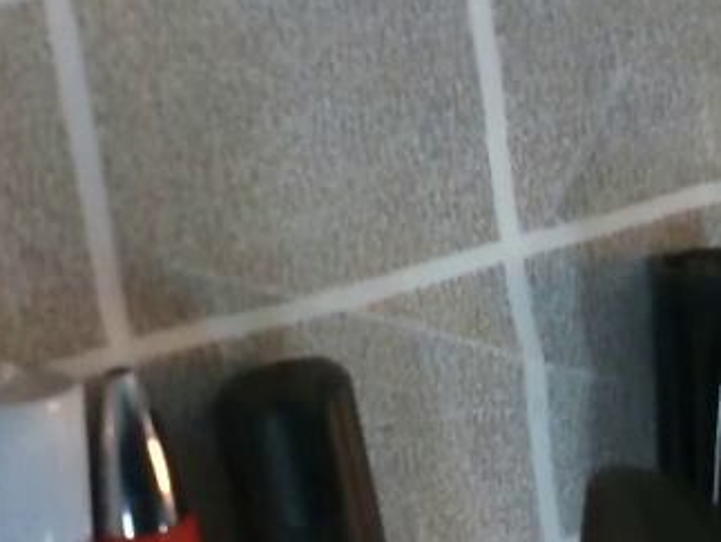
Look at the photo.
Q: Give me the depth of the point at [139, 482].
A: 0.132 meters
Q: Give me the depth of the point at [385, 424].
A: 0.152 meters
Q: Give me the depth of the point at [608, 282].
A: 0.162 meters
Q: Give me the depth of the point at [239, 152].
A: 0.140 meters
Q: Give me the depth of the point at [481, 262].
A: 0.154 meters
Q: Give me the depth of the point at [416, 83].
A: 0.148 meters
